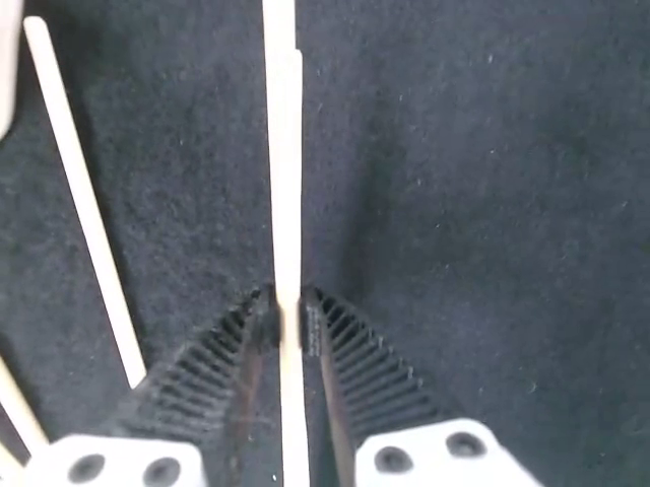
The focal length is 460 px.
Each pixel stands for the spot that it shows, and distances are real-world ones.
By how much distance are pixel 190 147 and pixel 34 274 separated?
0.066 metres

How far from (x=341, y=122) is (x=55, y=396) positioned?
13.2cm

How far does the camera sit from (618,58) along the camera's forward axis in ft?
0.478

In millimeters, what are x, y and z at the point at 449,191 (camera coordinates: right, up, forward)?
(43, 15, 150)

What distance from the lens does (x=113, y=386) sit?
0.156 metres

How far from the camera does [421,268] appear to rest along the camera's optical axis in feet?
0.505

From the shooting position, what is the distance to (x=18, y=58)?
140 millimetres

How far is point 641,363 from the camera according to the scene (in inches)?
6.32

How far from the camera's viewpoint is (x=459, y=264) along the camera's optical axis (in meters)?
0.154

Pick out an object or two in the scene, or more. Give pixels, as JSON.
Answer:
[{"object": "single chopstick", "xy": [282, 152]}]

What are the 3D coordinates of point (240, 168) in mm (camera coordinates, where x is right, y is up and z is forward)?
(-25, 22, 147)

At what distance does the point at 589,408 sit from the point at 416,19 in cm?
14.4

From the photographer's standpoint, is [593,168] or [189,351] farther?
[593,168]

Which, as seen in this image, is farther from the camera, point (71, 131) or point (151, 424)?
point (71, 131)

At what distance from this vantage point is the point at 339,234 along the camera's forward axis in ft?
0.496

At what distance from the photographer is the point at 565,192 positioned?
0.151 metres
